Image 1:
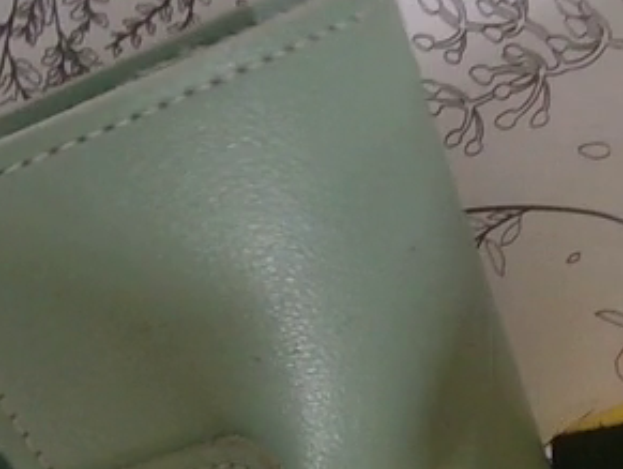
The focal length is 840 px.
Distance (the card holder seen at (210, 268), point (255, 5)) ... 0.052 meters
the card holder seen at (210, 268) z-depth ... 0.092 meters
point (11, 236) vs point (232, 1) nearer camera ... point (11, 236)
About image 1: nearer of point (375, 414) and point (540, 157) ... point (375, 414)
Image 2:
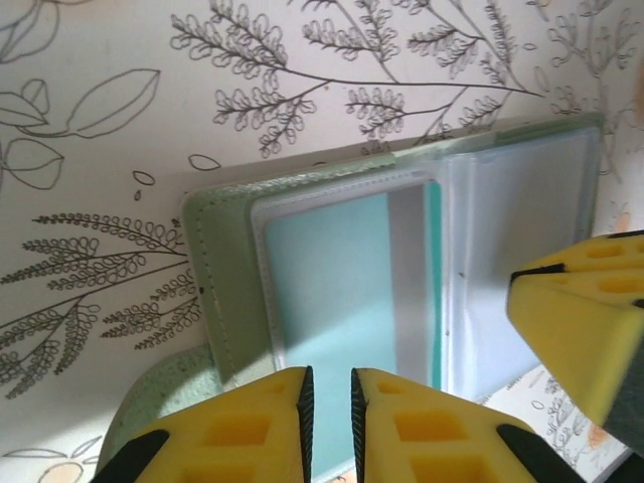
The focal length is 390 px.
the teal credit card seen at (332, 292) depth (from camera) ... 0.110 meters
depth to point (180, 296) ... 0.094 meters
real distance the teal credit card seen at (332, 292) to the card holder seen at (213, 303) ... 0.032 meters
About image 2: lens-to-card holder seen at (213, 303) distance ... 0.098 meters
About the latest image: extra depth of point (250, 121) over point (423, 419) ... 0.020 meters
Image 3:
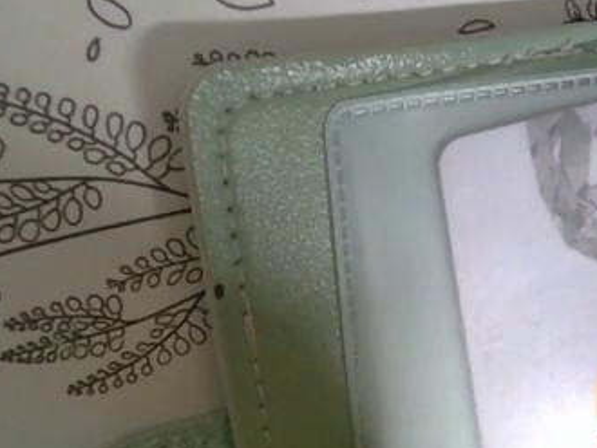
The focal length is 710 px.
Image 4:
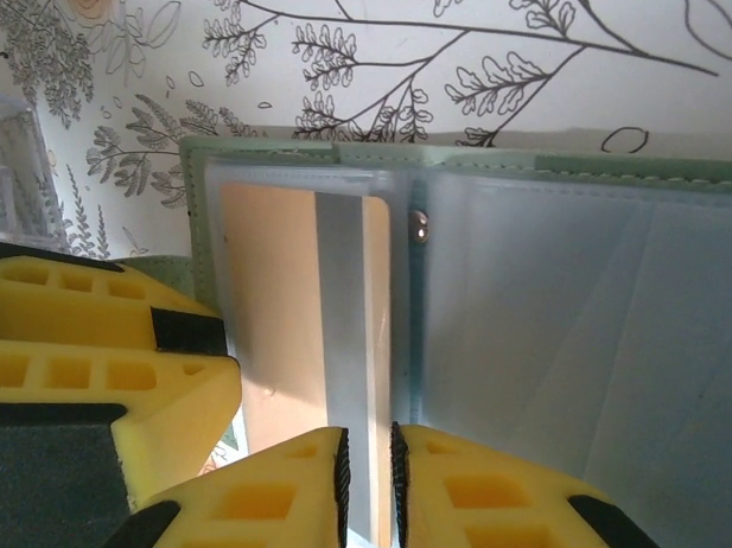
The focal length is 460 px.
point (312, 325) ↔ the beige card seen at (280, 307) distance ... 0.011 meters
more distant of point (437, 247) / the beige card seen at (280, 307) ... the beige card seen at (280, 307)
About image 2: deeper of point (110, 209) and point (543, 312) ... point (543, 312)
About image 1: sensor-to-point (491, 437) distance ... 0.120 meters
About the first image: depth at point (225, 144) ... 0.090 meters
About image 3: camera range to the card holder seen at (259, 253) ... 0.078 meters
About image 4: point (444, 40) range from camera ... 0.084 meters
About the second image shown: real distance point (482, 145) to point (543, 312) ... 0.056 meters
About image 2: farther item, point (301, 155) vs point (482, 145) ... point (482, 145)
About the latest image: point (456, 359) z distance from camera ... 0.094 meters
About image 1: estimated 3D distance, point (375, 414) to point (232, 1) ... 0.065 meters
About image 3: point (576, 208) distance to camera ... 0.088 meters
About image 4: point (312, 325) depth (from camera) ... 0.104 meters
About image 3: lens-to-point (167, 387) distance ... 0.082 meters
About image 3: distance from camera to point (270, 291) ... 0.080 meters
